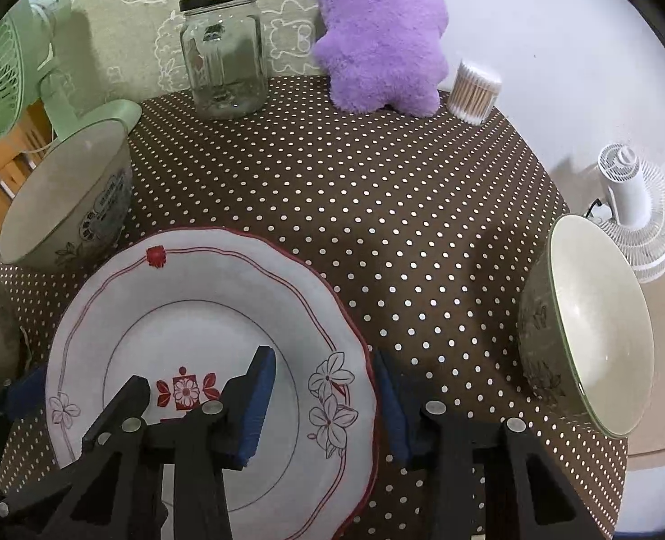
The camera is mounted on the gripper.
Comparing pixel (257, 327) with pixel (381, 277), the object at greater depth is pixel (381, 277).
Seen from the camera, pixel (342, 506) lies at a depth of 75 mm.
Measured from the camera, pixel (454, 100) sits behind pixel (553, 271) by 171 mm.
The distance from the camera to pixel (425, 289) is 157 mm.
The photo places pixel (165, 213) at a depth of 172 mm.
